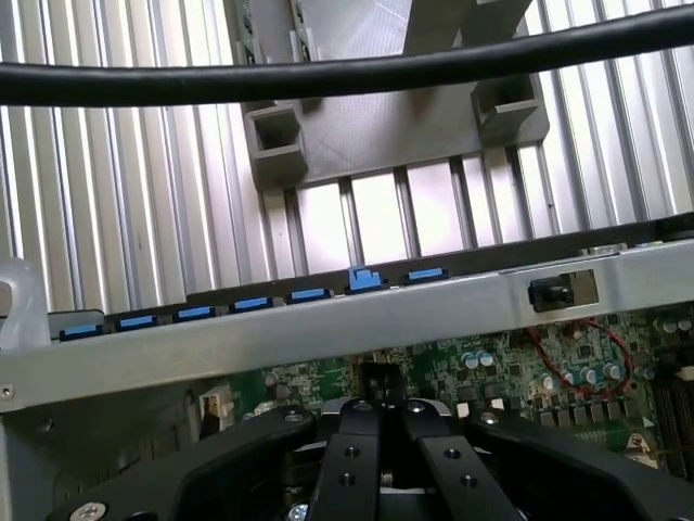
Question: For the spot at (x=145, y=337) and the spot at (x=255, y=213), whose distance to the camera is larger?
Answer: spot at (x=255, y=213)

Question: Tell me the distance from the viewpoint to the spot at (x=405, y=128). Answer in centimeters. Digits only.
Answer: 29.8

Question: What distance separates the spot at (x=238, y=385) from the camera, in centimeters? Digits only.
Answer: 27.6

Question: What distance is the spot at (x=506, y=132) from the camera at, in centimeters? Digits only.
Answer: 29.3

